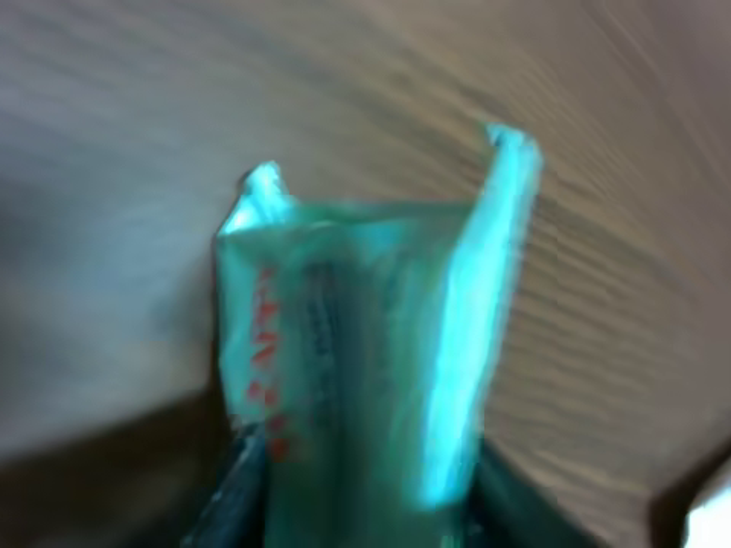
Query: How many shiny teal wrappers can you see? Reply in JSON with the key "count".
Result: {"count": 1}
Query: Please estimate how far the spot at pixel (393, 352) lies from the packet located at (363, 350). In mm, please. Roughly is fine.
Result: about 6 millimeters
Query: From the camera, how far is the spot at pixel (683, 216)? In mm, please. Roughly is fine.
Result: about 314 millimeters
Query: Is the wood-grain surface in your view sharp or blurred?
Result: Blurred
Query: Estimate how far from the lens the spot at pixel (450, 180) is. In mm, please. Roughly is fine.
Result: about 181 millimeters
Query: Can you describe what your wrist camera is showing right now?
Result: A shiny teal wrapper with red lettering is in front of a blurry brown wood-grain surface, with dark shapes on either side of its lower end.
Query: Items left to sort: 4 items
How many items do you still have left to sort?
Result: I have 4 items left to sort.
Query: Looking at this photo, is the packet located at (363, 350) or the spot at pixel (721, 116) farther from where the picture was taken?
Result: the spot at pixel (721, 116)
